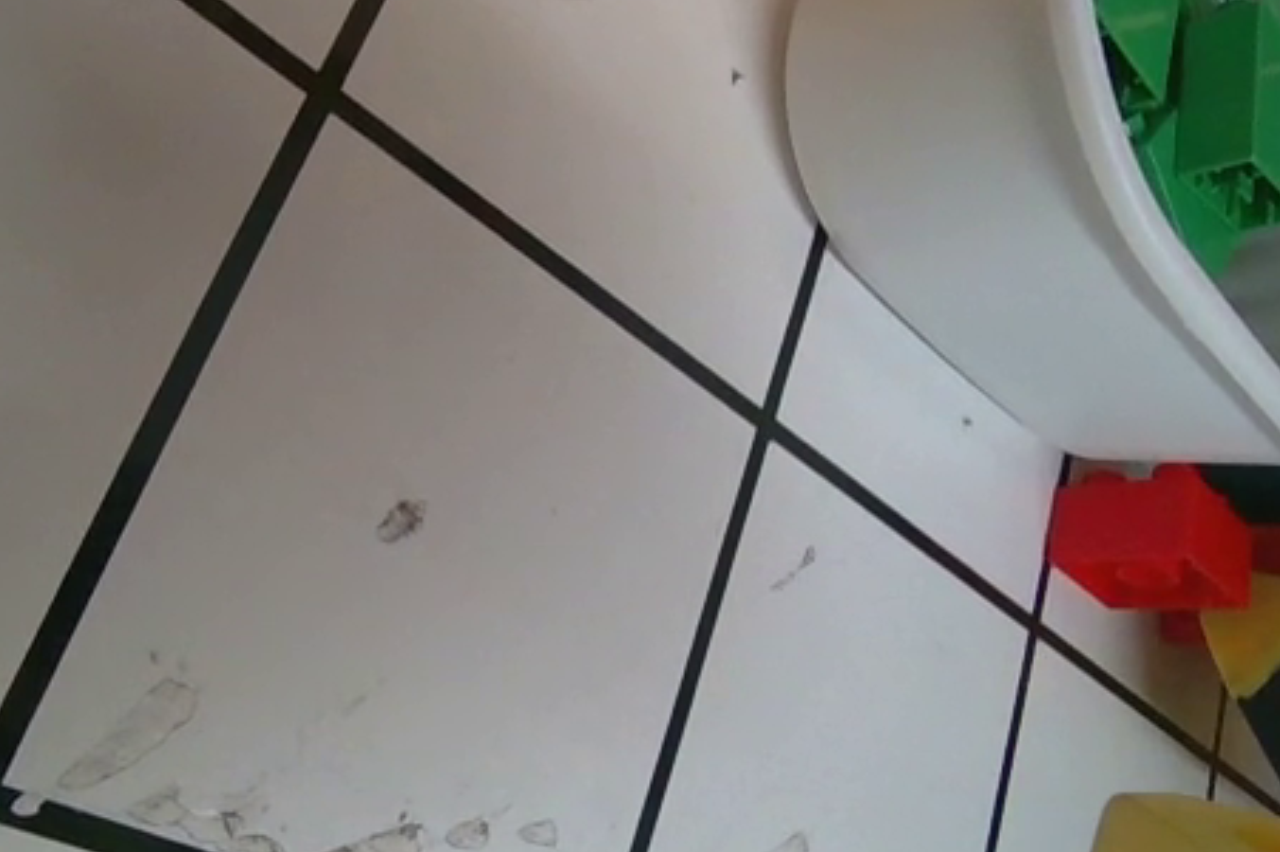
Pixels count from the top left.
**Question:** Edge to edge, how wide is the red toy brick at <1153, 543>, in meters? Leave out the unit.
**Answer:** 0.031

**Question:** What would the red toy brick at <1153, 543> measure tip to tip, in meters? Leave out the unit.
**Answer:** 0.044

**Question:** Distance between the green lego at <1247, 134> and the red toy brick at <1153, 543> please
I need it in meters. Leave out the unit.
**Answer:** 0.088

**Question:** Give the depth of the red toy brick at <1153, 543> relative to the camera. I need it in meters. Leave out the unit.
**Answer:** 0.247

